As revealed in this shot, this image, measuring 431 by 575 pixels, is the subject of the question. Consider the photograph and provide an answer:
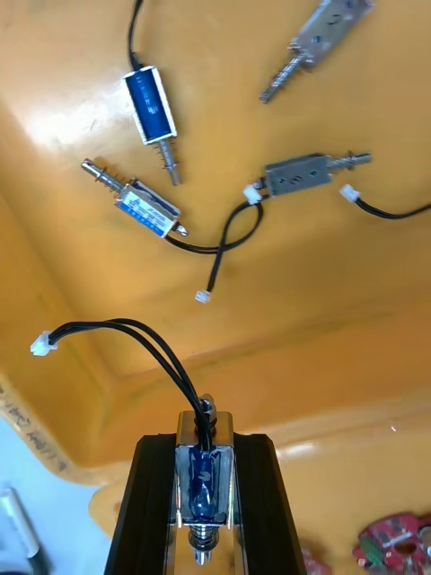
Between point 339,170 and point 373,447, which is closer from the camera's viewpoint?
point 339,170

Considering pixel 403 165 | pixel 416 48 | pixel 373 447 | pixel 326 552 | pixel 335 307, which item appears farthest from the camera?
pixel 326 552

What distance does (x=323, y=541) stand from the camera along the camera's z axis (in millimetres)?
318

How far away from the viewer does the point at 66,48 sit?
158mm

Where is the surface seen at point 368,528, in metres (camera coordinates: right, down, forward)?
(0.142, 0.219, 0.306)

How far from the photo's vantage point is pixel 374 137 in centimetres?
17.1

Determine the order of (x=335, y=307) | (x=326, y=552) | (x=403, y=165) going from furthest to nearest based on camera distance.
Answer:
(x=326, y=552)
(x=335, y=307)
(x=403, y=165)

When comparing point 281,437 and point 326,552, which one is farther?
point 326,552

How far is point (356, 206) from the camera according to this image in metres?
0.186

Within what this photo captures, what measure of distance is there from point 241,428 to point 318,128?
151 millimetres

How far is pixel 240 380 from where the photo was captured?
202mm

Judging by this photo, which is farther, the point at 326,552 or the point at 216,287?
the point at 326,552

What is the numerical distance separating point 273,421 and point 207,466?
8.4cm

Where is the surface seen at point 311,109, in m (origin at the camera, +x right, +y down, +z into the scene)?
(0.049, -0.081, 0.166)

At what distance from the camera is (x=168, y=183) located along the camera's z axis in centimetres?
18.4

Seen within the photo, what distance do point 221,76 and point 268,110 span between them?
0.088 feet

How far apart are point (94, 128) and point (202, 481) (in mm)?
160

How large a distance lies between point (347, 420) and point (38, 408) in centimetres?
15.0

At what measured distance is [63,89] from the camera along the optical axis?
16.5 cm

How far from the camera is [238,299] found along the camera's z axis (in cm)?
21.3

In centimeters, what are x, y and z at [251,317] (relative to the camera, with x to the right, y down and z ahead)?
(2.8, 2.4, 21.8)

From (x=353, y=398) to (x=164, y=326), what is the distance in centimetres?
11.5

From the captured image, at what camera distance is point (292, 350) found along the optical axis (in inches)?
8.14
